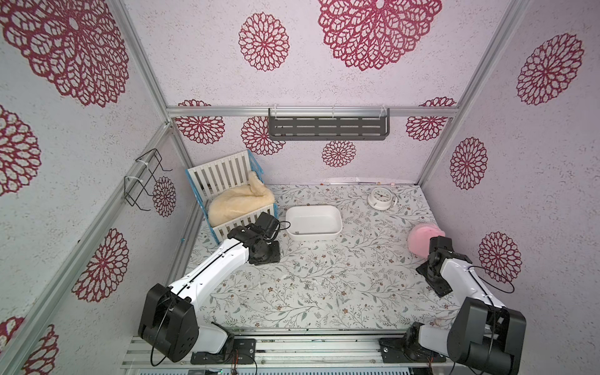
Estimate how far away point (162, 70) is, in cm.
84.3
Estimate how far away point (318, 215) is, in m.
1.113
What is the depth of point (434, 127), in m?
1.037
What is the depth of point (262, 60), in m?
0.828
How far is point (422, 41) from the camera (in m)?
0.782
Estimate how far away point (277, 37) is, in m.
0.775
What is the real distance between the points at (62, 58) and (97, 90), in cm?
9.6
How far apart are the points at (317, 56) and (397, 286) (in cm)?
89.8
